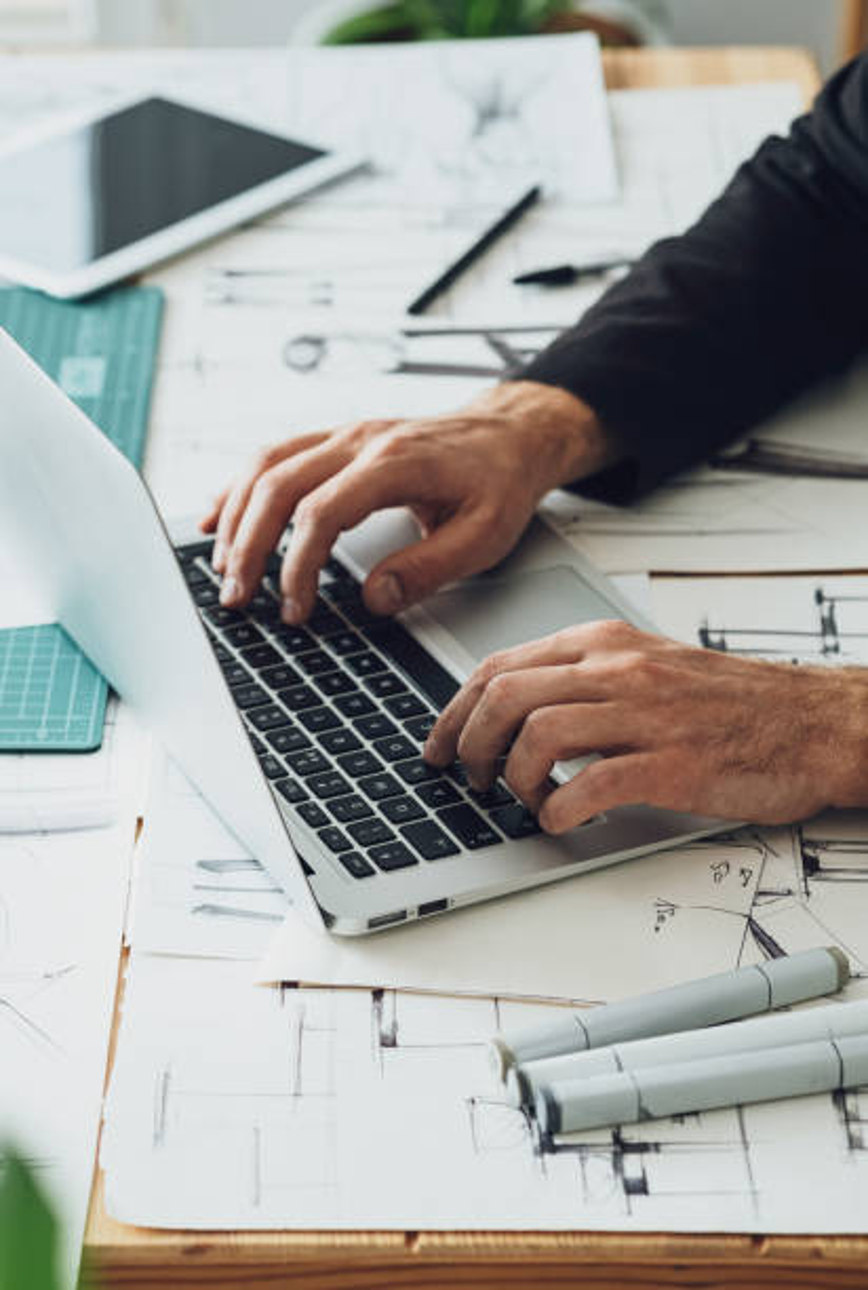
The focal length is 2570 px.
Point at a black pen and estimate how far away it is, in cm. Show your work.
Pixel: (475, 251)
Edges: (409, 313), (538, 188)
Size in pixels = sqrt((538 - 409)^2 + (313 - 188)^2) = 180 px
True size: about 11.1 cm
Distance = focal length * true size / size in pixels = 2570 * 11.1 / 180 = 158.5 cm
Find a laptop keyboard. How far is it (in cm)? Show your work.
Pixel: (350, 724)
Edges: (194, 542), (456, 854)
Size in pixels = sqrt((456 - 194)^2 + (854 - 542)^2) = 407 px
True size: about 19.3 cm
Distance = focal length * true size / size in pixels = 2570 * 19.3 / 407 = 121.9 cm
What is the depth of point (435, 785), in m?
1.184
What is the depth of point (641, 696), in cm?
118.0
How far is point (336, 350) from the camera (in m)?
1.563
